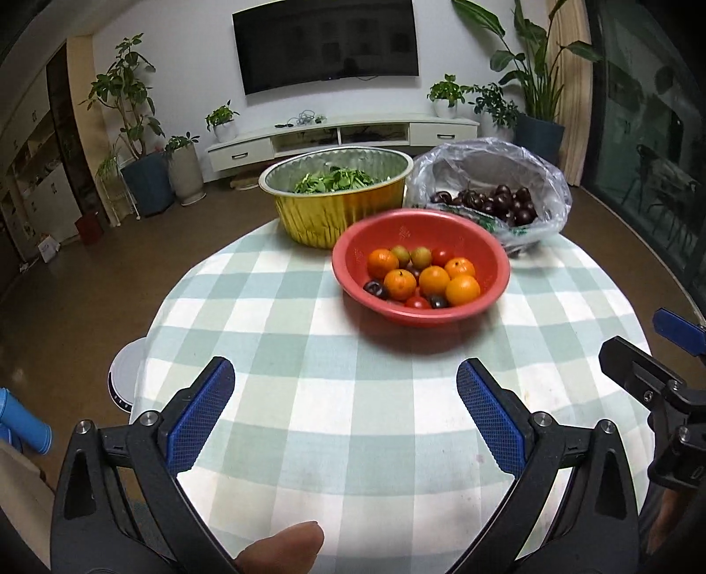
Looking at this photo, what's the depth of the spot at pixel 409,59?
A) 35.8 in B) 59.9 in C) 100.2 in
B)
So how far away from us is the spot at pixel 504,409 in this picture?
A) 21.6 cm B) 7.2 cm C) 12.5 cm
B)
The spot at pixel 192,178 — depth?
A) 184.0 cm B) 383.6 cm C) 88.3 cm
A)
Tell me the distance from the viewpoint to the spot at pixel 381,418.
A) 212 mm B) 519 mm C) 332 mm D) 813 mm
A)
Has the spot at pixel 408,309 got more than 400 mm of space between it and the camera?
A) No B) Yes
A)
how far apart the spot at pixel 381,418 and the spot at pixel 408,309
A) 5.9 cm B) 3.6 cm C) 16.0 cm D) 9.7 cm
D)
